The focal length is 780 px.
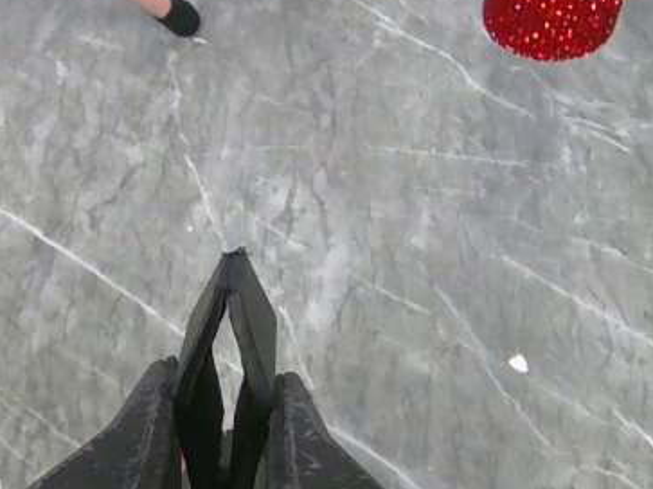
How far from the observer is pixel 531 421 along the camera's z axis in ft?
1.222

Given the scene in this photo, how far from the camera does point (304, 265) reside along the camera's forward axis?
406mm

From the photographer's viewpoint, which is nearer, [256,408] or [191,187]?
[256,408]

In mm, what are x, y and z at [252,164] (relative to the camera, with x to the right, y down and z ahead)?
(-42, -44, 433)

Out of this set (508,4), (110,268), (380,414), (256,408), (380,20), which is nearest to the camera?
(256,408)

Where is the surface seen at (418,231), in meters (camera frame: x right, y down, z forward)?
(0.048, -0.007, 0.418)

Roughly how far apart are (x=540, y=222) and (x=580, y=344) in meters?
0.070

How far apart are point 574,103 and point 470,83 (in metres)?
0.060

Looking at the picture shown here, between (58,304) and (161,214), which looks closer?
(58,304)

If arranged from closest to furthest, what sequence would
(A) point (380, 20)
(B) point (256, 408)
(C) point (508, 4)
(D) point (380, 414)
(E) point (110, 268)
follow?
(B) point (256, 408) < (C) point (508, 4) < (D) point (380, 414) < (E) point (110, 268) < (A) point (380, 20)

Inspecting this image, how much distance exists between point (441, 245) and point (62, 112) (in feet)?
0.751

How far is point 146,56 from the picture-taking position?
1.531 ft

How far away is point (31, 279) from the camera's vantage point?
0.394 meters

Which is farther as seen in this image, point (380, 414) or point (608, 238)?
point (608, 238)

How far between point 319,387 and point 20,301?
15.9cm

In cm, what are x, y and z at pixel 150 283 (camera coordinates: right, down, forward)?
(-9.2, 2.0, 39.7)

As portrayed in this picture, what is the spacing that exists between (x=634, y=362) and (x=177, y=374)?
31.4cm

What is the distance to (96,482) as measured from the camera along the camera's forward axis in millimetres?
86

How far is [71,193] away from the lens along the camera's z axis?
41.9cm

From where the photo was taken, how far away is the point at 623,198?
1.423ft

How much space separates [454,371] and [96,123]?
0.242 meters

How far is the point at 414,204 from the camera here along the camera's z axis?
1.397 feet

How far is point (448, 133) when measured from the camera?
0.449m
